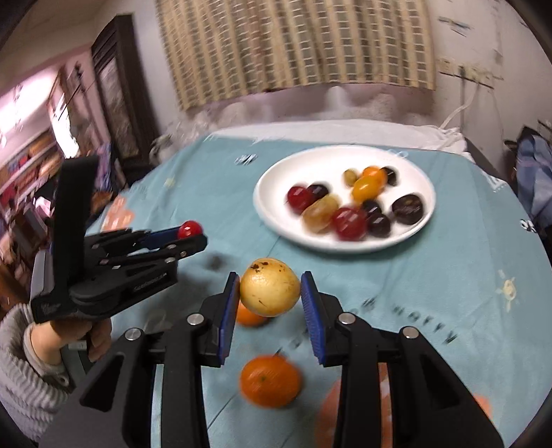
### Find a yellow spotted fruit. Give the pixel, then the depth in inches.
(270,287), 4.4 in

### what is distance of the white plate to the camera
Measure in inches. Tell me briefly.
Depth: 13.4 in.

